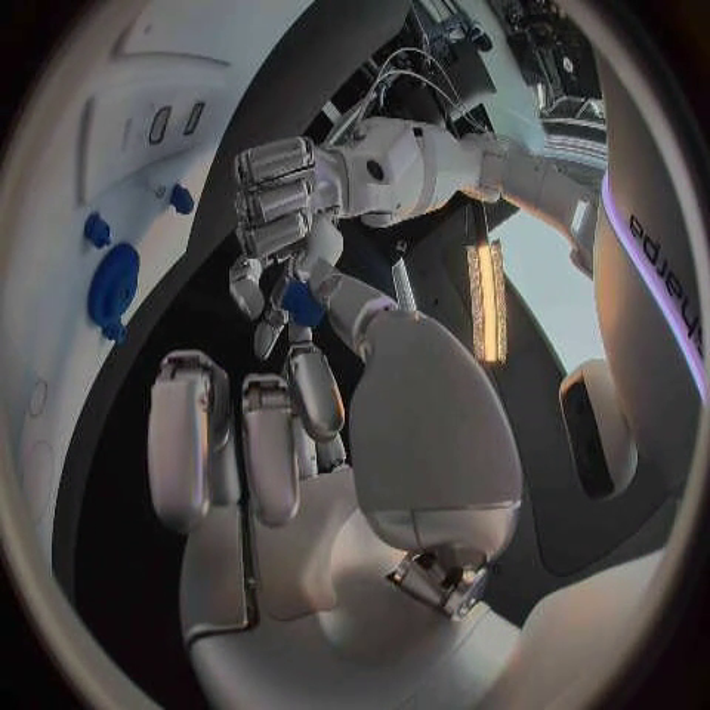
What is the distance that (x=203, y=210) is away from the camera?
0.219 m

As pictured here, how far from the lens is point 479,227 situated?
56.4cm

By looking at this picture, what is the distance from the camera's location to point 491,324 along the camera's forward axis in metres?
0.601

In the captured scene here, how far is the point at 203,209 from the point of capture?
0.713ft

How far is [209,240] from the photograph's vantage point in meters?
0.316

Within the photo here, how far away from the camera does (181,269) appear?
0.261m

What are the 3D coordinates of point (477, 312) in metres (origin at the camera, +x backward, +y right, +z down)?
(-0.644, 0.470, -0.123)

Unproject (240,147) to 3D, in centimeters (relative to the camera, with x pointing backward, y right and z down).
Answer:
(-19.3, -15.1, -23.0)

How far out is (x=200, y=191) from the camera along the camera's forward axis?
174mm

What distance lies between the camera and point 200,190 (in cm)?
17.2

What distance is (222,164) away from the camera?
18.6cm
